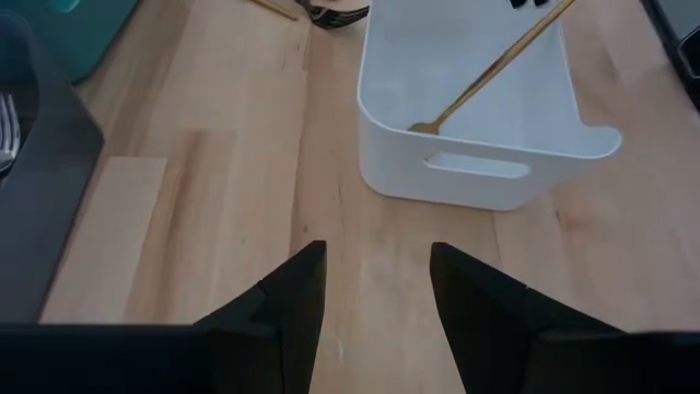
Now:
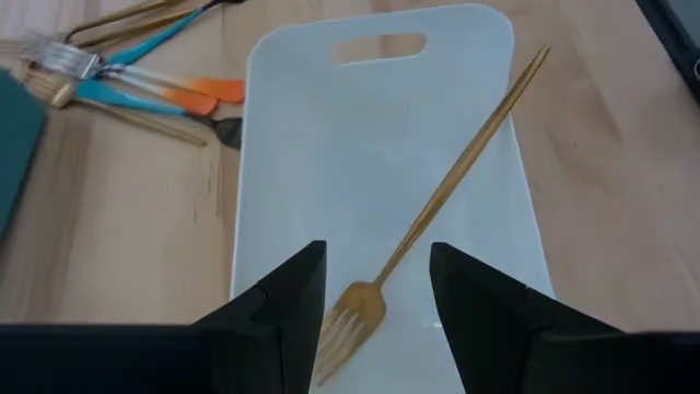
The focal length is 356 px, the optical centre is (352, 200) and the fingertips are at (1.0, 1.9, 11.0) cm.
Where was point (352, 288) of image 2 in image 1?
[416, 126]
